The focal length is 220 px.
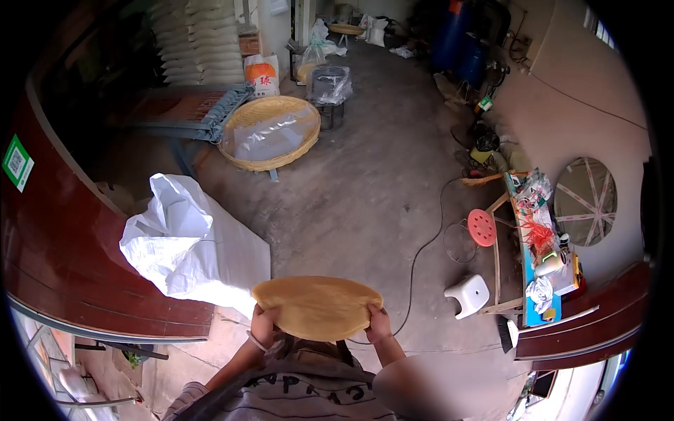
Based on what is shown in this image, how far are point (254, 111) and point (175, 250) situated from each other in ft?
4.89

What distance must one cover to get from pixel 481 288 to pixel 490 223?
0.50 metres

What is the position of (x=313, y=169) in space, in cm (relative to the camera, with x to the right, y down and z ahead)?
(-12.9, -36.1, 180.9)

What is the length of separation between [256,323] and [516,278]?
2.40m

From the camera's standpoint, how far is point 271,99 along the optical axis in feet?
5.42

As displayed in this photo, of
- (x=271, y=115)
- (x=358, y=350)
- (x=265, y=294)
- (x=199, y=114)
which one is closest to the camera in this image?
(x=265, y=294)

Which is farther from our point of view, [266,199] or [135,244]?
[266,199]

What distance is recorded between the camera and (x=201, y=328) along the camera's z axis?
3.447ft

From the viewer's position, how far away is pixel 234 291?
4.699ft

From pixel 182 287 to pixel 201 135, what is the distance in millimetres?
993

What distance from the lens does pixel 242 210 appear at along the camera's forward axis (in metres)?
1.58

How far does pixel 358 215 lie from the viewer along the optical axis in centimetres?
161.9

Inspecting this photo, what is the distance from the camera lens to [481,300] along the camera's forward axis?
117.0 centimetres

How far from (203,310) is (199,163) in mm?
1308

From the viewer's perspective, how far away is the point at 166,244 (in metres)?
0.48

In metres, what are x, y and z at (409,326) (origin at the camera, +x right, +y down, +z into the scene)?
(0.555, 0.789, 1.272)

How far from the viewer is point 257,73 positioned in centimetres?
181.9

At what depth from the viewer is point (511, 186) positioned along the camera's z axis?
124.7cm

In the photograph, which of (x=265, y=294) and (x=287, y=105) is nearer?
(x=265, y=294)

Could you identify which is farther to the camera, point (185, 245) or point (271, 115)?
point (271, 115)

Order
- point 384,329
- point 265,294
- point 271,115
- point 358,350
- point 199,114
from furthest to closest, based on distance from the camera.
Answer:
point 271,115, point 199,114, point 358,350, point 265,294, point 384,329

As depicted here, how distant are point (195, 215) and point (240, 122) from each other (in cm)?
123.9

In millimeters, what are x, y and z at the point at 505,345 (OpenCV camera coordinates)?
(1590, 1197, 1157)
